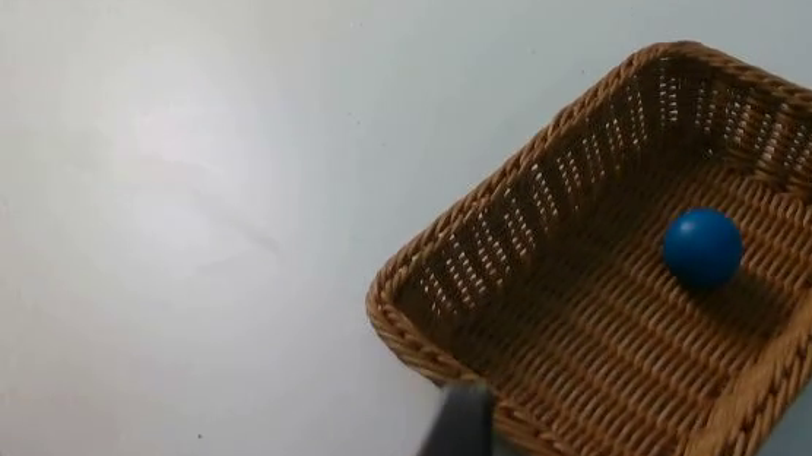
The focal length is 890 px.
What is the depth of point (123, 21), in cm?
74.3
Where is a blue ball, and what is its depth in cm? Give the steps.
Pixel: (703, 247)
Edge pixels: (703, 208), (703, 288)
Size in the image = 288 - 208 = 80 px
True size ≈ 4.5 cm
Depth = focal length · true size / size in the image = 890 · 4.5 / 80 = 50.1 cm
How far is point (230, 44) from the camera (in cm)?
71.5
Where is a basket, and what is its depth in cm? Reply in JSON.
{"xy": [640, 388], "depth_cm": 47.3}
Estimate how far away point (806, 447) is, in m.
0.46
